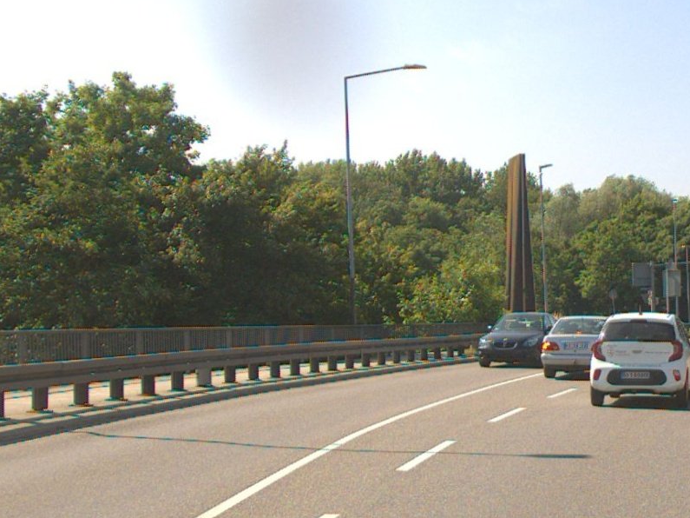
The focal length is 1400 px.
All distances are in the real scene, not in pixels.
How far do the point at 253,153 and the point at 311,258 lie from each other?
16.2 ft

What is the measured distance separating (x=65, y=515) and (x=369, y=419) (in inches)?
365

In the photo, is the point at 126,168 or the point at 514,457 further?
the point at 126,168

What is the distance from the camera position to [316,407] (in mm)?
22941

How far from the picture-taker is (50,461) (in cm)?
1494

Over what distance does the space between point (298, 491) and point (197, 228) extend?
101 ft

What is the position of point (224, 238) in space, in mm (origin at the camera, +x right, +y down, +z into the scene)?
(-3698, -596, 44534)

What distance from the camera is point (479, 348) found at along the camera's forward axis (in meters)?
46.1

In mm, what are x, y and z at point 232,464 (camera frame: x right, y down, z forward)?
(-1142, 2004, 14545)

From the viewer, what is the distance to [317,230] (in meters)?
48.8

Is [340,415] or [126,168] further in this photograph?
[126,168]

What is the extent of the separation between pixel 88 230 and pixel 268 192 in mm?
8704

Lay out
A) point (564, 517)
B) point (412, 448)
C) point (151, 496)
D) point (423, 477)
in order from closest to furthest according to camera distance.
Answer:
point (564, 517)
point (151, 496)
point (423, 477)
point (412, 448)

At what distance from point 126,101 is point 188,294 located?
8.94 m

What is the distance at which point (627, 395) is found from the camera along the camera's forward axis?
22.3 m

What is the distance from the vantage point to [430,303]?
5526cm

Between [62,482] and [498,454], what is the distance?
4687 millimetres

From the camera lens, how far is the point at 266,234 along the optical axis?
44.4 metres

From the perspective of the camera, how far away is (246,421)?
66.0 feet

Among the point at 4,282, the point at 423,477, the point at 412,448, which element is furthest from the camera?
the point at 4,282

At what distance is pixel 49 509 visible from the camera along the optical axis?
11413 mm

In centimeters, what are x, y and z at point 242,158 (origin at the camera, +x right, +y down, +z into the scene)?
(-333, -315, 4731)
